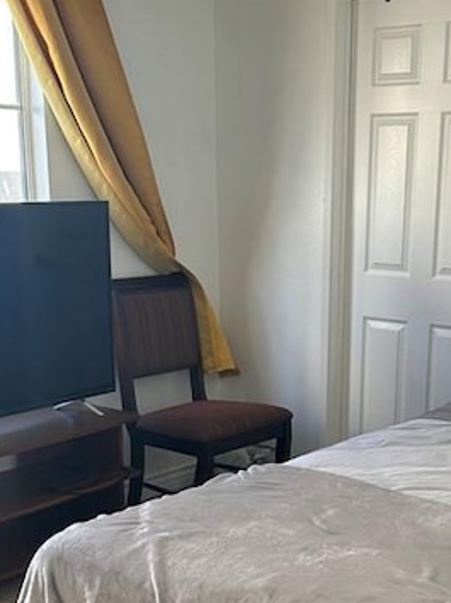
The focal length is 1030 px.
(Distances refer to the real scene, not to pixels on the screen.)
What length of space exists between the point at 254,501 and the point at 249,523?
0.15 meters

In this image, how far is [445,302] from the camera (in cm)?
416

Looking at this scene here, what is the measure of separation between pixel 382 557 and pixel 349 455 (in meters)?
0.78

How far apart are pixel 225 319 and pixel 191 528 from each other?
2827 millimetres

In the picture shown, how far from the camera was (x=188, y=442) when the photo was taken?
394 centimetres

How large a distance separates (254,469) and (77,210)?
1.63m

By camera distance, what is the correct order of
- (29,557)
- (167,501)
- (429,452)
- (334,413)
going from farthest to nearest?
1. (334,413)
2. (29,557)
3. (429,452)
4. (167,501)

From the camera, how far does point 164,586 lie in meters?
1.89

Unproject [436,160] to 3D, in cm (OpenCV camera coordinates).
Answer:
(84, -55, 414)

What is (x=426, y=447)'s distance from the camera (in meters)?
2.77

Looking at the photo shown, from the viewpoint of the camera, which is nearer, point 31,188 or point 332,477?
point 332,477

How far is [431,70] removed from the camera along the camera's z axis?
4.13 m

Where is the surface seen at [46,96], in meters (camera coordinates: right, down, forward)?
(-0.66, -0.75, 4.06)

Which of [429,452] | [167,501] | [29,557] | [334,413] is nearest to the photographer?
[167,501]

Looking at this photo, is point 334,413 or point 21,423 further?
point 334,413

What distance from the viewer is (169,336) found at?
4.47m

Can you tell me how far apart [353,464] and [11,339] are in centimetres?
154

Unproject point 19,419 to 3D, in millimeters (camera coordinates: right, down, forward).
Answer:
(-768, 446, 3861)

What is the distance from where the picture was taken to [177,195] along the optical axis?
4.67 m

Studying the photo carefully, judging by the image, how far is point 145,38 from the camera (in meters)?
4.48

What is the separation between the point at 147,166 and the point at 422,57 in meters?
1.18

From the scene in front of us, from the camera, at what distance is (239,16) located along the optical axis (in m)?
4.68
